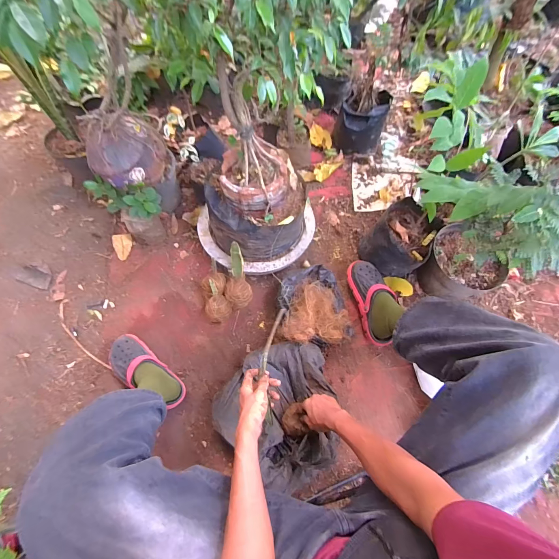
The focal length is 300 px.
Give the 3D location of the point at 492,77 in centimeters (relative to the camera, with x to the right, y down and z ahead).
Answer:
(79.7, -75.0, 114.9)

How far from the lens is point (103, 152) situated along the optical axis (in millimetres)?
835

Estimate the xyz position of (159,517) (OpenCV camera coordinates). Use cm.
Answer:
(-16.5, 32.8, 40.1)

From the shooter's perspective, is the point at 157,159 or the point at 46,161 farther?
the point at 46,161

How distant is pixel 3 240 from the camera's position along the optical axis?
3.480 feet

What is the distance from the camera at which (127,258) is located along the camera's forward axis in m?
1.04

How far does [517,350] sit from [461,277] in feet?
1.42

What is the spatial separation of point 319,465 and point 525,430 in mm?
423

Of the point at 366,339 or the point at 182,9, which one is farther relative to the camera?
the point at 366,339

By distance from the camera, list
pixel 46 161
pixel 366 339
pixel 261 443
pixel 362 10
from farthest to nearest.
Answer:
pixel 46 161
pixel 362 10
pixel 366 339
pixel 261 443

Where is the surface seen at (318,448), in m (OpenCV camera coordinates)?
(0.095, 0.413, 0.714)

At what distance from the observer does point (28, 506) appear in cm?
36.7

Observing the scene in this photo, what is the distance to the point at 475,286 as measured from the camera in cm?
80.4

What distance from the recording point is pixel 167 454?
769 mm

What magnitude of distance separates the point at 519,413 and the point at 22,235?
1.44 meters

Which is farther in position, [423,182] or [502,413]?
[423,182]

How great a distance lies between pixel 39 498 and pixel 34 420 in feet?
1.92

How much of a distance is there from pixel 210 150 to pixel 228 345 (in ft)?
2.22

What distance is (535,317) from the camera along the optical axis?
884 millimetres

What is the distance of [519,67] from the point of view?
1.18 meters

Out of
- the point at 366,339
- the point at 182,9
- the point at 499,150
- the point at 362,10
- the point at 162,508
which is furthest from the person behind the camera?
the point at 362,10

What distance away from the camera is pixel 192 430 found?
0.80 metres

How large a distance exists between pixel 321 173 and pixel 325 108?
0.39 m
